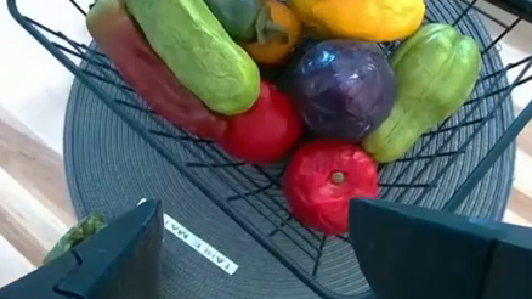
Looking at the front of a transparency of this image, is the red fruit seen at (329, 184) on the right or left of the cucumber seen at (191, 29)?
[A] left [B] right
B

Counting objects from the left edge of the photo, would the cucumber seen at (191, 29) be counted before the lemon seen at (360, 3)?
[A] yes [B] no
A

